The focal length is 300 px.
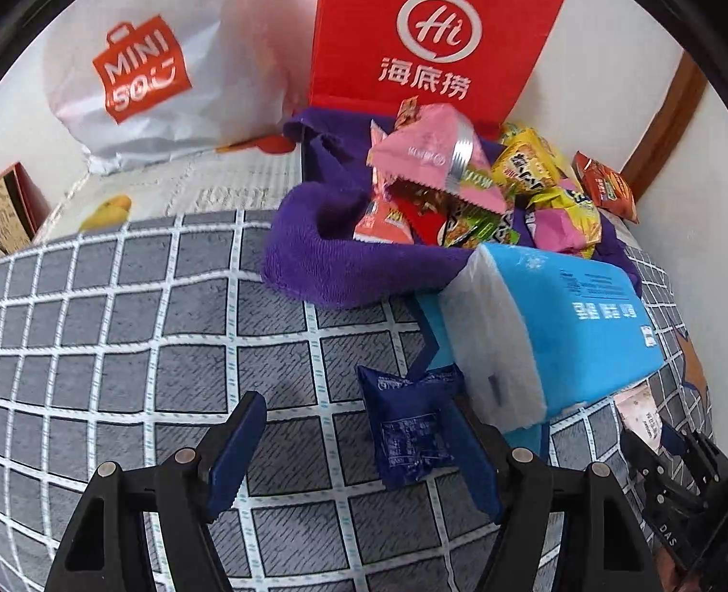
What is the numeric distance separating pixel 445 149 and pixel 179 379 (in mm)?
178

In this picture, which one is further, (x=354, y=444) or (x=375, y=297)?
(x=375, y=297)

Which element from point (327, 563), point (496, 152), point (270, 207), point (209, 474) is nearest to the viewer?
point (209, 474)

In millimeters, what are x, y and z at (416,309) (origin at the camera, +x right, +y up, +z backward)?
(30, -8, -169)

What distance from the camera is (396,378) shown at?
12.1cm

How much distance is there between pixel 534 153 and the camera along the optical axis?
0.687 feet

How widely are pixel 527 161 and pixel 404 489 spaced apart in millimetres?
262

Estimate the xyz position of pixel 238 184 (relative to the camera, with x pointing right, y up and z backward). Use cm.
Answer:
(-10.2, 9.3, -21.6)

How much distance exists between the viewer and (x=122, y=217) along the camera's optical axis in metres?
0.174

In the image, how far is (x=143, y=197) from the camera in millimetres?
193

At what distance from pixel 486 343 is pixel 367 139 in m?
0.242

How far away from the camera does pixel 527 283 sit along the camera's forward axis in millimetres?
119

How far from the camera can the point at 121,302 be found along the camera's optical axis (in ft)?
0.430

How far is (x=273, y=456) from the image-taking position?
11.0 centimetres

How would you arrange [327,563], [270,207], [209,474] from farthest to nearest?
[270,207] > [327,563] > [209,474]

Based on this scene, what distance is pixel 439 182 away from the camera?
14.6 centimetres

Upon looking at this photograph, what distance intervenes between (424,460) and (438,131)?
15.8 centimetres

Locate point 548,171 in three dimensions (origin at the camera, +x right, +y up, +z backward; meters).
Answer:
(0.158, 0.110, -0.201)

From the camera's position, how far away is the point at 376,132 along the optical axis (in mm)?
222

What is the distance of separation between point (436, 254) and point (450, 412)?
81mm

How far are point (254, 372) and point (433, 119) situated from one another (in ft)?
0.529

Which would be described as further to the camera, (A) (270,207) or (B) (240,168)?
(B) (240,168)
